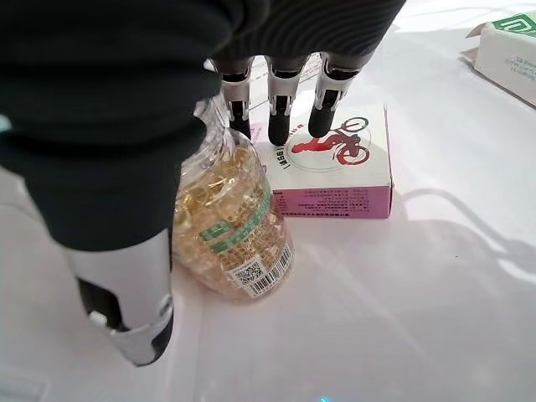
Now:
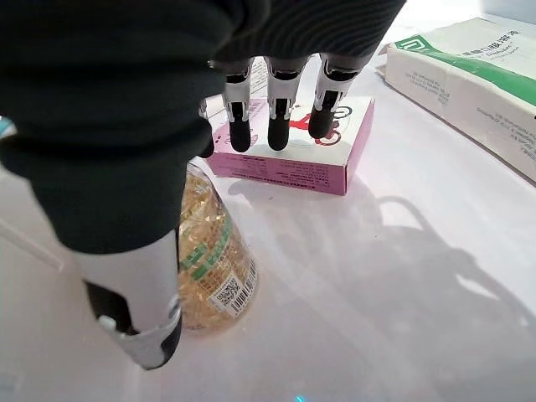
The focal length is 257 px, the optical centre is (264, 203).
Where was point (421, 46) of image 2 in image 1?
[527, 27]
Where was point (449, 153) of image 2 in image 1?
out of view
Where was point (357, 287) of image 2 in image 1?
[429, 313]
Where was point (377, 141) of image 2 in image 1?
[461, 138]
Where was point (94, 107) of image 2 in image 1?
on the gripper
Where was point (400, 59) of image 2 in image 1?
[499, 41]
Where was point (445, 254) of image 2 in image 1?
out of view
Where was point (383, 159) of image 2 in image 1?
[469, 160]
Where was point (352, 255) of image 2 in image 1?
[423, 273]
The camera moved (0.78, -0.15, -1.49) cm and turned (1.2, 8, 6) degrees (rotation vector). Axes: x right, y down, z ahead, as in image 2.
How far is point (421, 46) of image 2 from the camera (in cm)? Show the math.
In image 1: (527, 27)
Lens distortion: too large to triangulate
Estimated depth ≈ 17.3 cm
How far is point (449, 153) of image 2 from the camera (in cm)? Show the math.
In image 1: out of view, so can't triangulate
Estimated depth ≈ 14.1 cm
